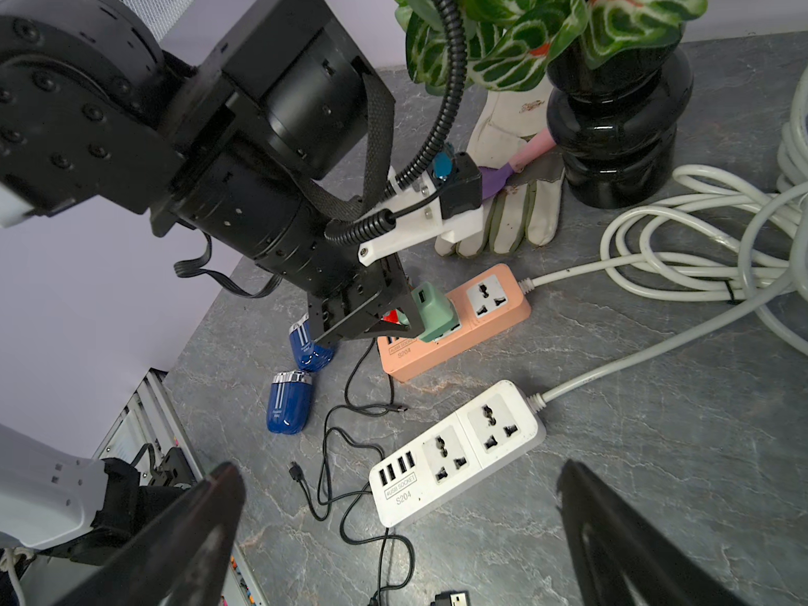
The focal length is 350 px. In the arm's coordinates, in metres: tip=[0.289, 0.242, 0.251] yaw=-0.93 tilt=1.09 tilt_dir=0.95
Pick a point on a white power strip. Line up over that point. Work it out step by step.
White power strip: pixel (495, 428)
Where the gripper would land: (551, 506)
Gap right in the image ~ -0.028 m
Gap up in the image ~ 0.051 m
Image right, in the arm's axes = (cos(yaw), sin(yaw)) = (cos(-0.93), sin(-0.93)) = (0.598, -0.802)
Image up, in the arm's axes = (-sin(yaw), cos(yaw)) = (0.802, 0.598)
Move = gap right * image right + gap up * image up = -0.028 * (0.598, -0.802) + 0.051 * (0.802, 0.598) = (0.024, 0.053) m
New position = tip + move = (0.289, 0.242) + (0.024, 0.053) = (0.313, 0.295) m
Distance to move = sqrt(0.024**2 + 0.053**2) = 0.058 m
Lined up already (within 0.02 m)? 0.058 >= 0.02, so no
